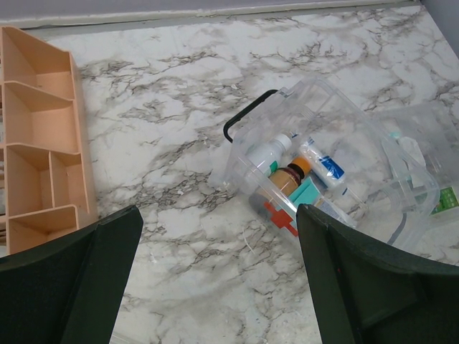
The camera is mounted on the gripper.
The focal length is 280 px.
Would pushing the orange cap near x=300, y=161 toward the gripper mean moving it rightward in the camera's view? no
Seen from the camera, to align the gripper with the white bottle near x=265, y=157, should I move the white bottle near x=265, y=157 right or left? left
